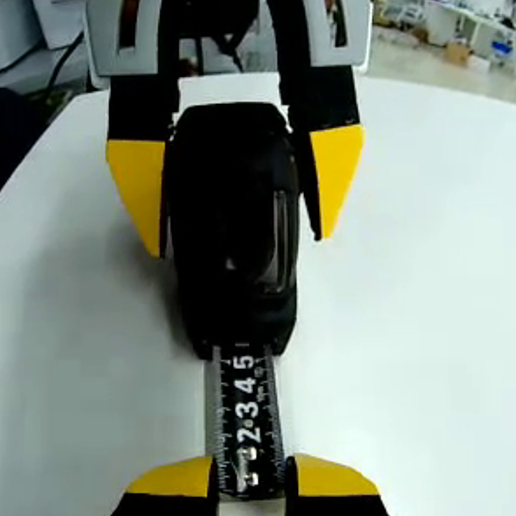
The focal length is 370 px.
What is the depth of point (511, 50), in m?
3.023
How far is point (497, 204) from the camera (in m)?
0.233
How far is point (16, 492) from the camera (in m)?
0.111
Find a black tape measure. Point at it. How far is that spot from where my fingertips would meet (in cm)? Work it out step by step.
Where the fingertips would meet: at (264, 443), depth ≈ 12.5 cm
Black tape measure: at (246, 444), depth ≈ 11.8 cm
Forward = object depth - fingertip depth = 11.8 - 12.5 = -0.7 cm
Right of the fingertips ≈ -0.6 cm
Down from the fingertips ≈ -0.3 cm
Straight-line distance = √(forward² + right² + down²) = √((-0.7)² + (-0.6)² + (-0.3)²) = 1.0 cm
